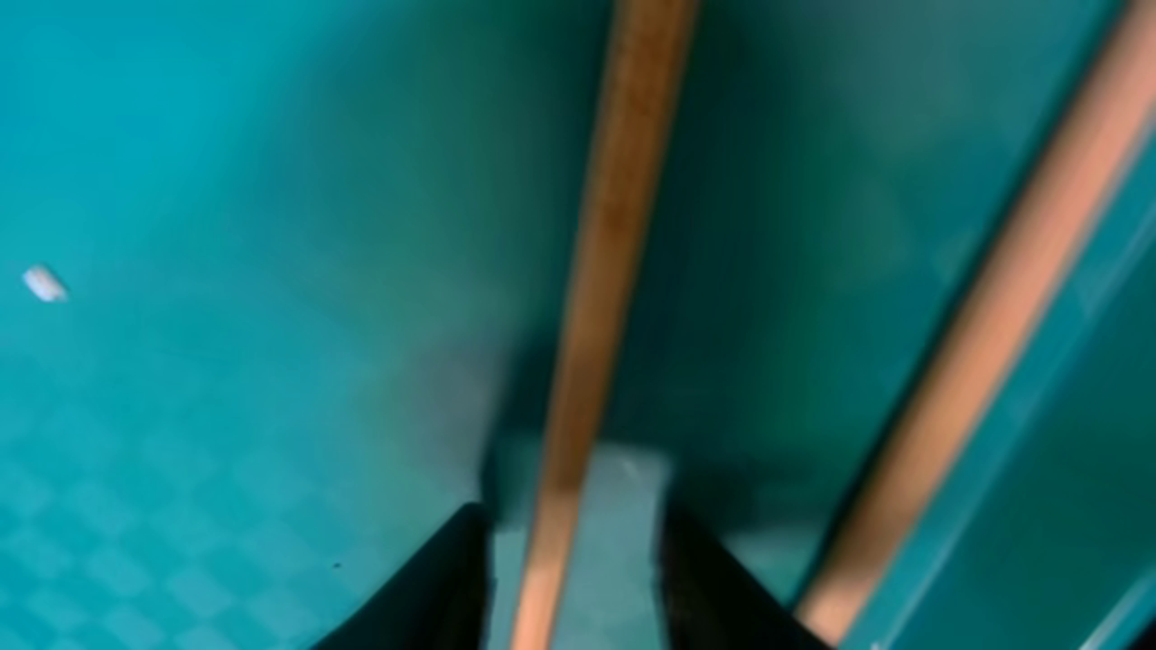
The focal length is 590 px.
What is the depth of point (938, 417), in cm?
8.4
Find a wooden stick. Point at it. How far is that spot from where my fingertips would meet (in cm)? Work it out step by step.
Where the fingertips would meet: pixel (571, 536), depth ≈ 9.5 cm
Wooden stick: pixel (1102, 134), depth ≈ 6.8 cm
Forward = object depth - fingertip depth = 6.8 - 9.5 = -2.7 cm
Right of the fingertips ≈ 6.3 cm
Down from the fingertips ≈ -5.7 cm
Distance = √(forward² + right² + down²) = √((-2.7)² + 6.3² + (-5.7)²) = 8.9 cm
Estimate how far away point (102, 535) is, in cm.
11.9
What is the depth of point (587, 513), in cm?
9.9
